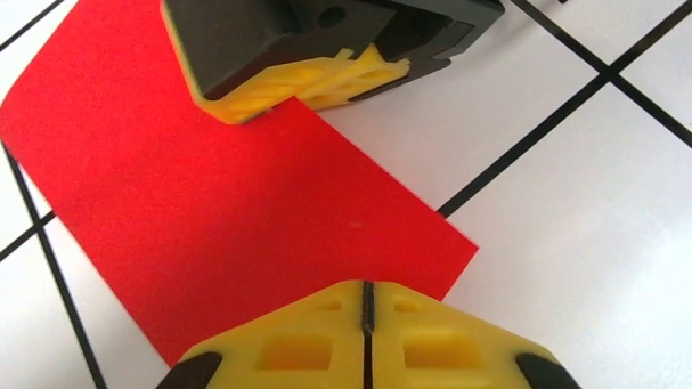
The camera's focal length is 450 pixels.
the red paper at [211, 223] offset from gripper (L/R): 5.0 cm to the left
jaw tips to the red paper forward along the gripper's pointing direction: 4.8 cm
